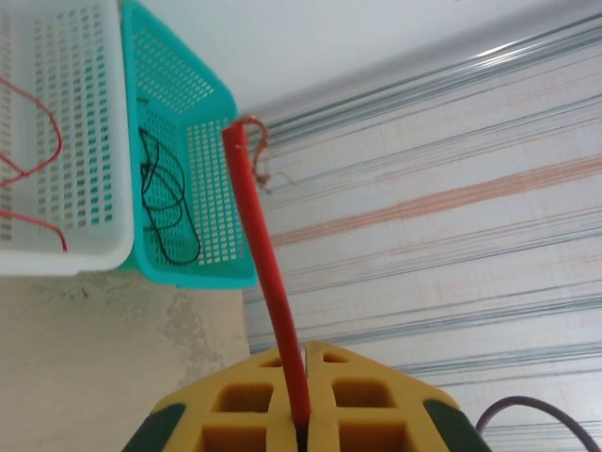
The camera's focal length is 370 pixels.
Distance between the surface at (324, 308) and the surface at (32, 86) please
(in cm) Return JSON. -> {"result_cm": 59.3}
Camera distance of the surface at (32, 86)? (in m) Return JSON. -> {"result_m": 0.387}
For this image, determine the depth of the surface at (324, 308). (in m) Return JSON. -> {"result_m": 0.753}
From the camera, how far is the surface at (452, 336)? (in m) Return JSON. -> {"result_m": 0.666}
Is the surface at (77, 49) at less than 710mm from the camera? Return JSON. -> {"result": true}
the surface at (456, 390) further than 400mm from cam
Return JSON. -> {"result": true}
